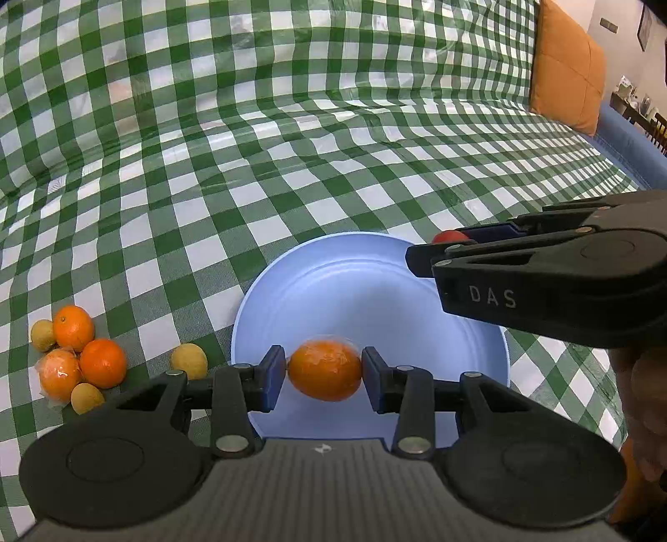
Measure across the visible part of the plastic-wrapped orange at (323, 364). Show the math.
True size ≈ 2.8 cm
Endpoints: (323, 338), (323, 400)
Apparent size = 400 − 338 = 62 px
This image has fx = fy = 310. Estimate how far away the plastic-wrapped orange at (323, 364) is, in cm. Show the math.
Distance = focal length × true size / apparent size = 310 × 2.8 / 62 = 14.0 cm
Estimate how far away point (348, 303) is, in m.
0.24
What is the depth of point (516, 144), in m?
0.50
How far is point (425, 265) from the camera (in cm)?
15.6
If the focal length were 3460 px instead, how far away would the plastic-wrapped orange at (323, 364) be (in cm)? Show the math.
Distance = focal length × true size / apparent size = 3460 × 2.8 / 62 = 156.3 cm
